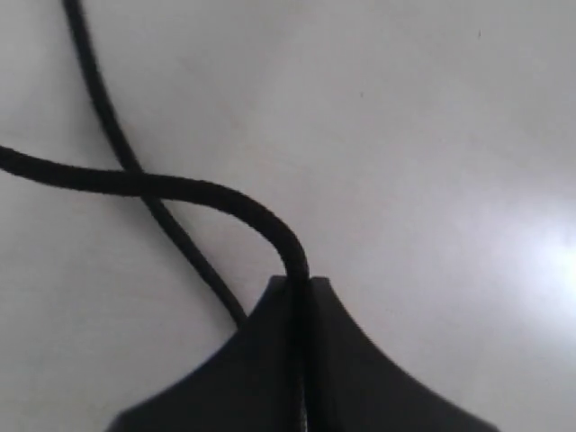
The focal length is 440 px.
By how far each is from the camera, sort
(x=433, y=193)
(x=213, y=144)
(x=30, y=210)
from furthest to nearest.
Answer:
(x=433, y=193)
(x=213, y=144)
(x=30, y=210)

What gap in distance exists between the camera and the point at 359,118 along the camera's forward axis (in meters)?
0.240

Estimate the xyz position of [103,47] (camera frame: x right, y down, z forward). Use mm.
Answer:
(-72, -59, 175)

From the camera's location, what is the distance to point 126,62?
0.589 ft

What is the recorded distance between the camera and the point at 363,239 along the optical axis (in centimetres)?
25.4

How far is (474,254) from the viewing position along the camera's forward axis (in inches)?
12.11

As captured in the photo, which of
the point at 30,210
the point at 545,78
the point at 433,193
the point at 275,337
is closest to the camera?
the point at 275,337

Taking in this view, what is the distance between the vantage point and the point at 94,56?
0.570 ft

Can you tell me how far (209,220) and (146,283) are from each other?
0.039 meters

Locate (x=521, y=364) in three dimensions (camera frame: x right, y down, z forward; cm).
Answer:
(18.9, 13.5, 36.0)

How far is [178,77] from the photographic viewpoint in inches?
7.49

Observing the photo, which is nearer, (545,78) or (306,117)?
(306,117)

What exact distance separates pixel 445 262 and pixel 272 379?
0.818 ft

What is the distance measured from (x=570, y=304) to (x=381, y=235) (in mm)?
230

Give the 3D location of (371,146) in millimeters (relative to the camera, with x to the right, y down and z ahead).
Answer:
(47, -28, 247)

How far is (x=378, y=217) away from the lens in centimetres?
25.7

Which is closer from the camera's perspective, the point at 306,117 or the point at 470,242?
the point at 306,117

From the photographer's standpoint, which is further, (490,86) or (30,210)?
(490,86)

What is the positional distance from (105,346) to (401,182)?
17.8cm

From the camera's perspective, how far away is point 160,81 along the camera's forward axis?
0.613 feet

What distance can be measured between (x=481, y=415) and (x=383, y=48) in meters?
0.288

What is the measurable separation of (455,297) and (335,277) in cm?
10.7

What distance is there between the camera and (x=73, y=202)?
17.8cm
